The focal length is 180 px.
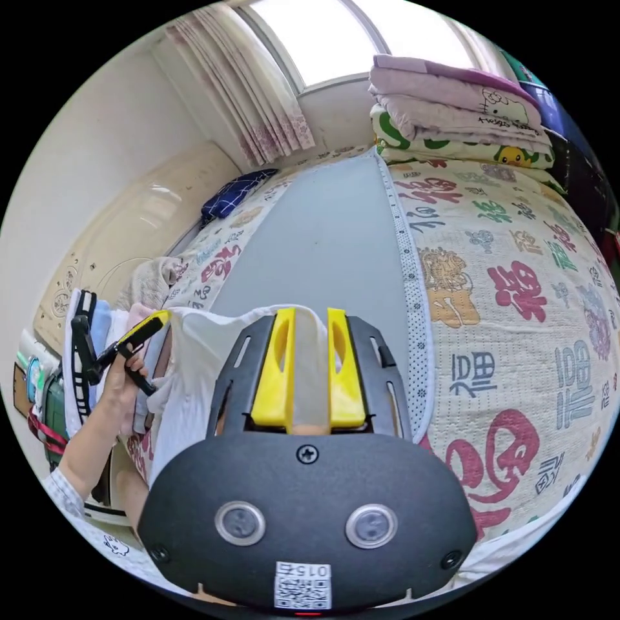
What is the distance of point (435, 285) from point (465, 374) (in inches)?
8.06

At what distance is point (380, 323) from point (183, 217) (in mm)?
2012

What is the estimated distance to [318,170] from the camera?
3.673 ft

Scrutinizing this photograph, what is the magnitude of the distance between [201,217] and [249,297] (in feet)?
5.461

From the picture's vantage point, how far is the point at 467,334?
11.03 inches

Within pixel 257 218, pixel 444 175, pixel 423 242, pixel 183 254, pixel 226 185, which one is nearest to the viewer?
pixel 423 242

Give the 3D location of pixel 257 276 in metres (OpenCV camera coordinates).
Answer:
(-0.179, -0.131, 0.597)

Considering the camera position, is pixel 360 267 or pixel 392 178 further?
pixel 392 178

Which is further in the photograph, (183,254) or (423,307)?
(183,254)

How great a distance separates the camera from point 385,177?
27.66 inches

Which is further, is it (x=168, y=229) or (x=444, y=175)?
(x=168, y=229)

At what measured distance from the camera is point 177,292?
89.0cm

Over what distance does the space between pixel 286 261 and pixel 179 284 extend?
78.9 cm

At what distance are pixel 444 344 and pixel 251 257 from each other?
694 millimetres

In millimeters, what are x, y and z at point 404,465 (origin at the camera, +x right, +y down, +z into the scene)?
(28, 45, 39)

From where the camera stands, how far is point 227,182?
173.3 cm

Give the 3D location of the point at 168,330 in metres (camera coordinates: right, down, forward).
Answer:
(-0.597, 0.066, 0.636)

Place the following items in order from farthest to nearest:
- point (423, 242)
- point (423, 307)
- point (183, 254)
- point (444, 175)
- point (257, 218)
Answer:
point (183, 254)
point (257, 218)
point (444, 175)
point (423, 242)
point (423, 307)

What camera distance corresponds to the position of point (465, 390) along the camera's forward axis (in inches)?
9.23

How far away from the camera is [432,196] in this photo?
0.522 metres

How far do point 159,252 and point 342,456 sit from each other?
1.949m

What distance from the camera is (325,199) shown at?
74.6cm

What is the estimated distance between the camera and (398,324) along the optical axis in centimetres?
33.6
